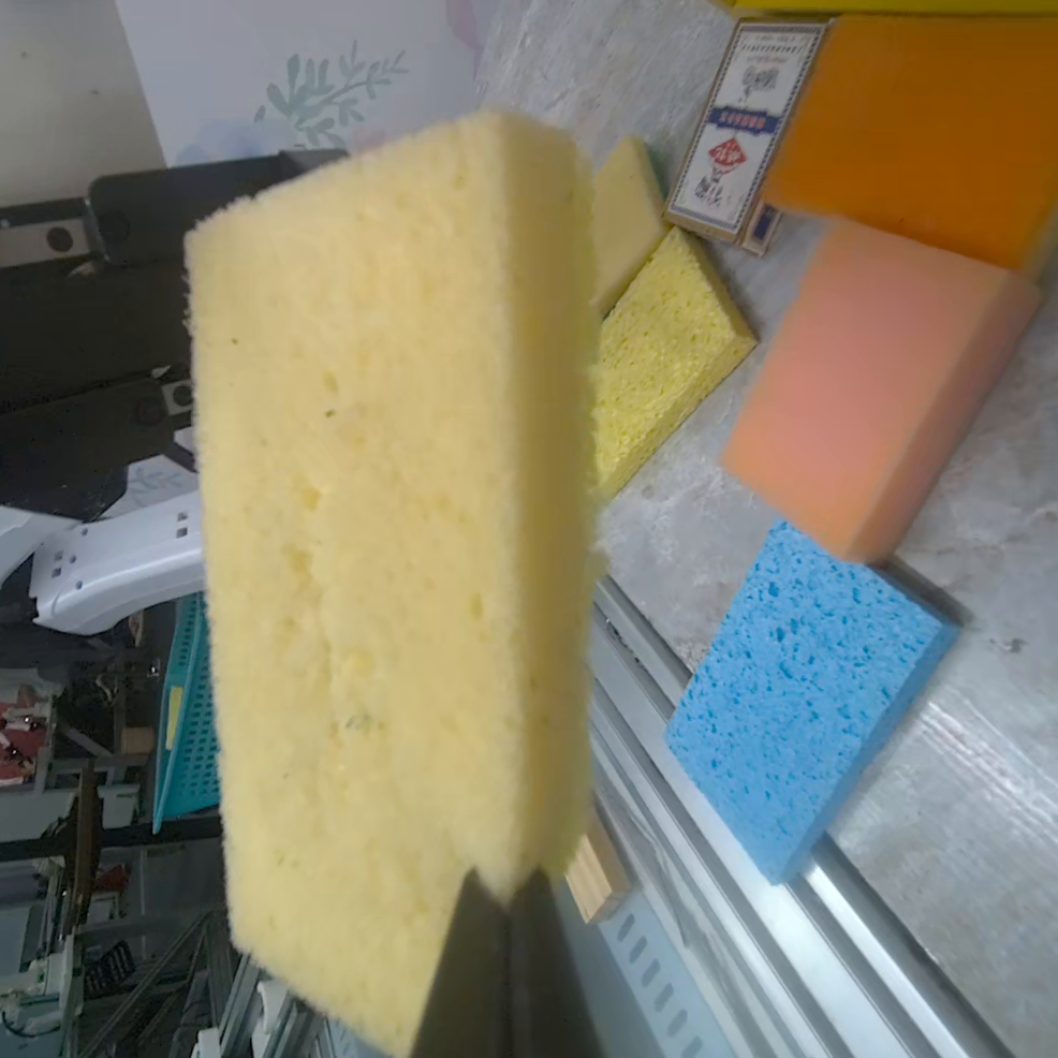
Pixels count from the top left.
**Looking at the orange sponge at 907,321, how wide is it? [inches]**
2.9 inches.

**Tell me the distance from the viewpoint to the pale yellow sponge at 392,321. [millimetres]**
93 millimetres.

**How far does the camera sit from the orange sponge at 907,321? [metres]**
0.245 metres.

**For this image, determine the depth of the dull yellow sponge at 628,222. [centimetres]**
38.8 centimetres.

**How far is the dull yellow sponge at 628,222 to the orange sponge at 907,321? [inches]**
7.1 inches.

